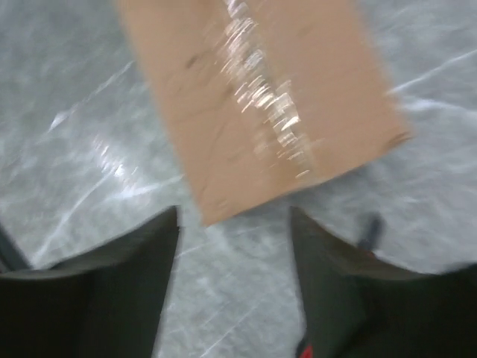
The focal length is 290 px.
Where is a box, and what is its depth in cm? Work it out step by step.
Location: (269, 89)
Endpoints: (162, 114), (365, 32)
Size in the image = √((365 − 162)² + (114 − 32)²) = 219 px
Real size ≈ 15.9 cm
Distance from the camera = focal length × real size / size in the image = 290 × 15.9 / 219 = 21.1 cm
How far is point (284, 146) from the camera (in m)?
0.20
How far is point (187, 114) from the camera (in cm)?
20.8
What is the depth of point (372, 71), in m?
0.21
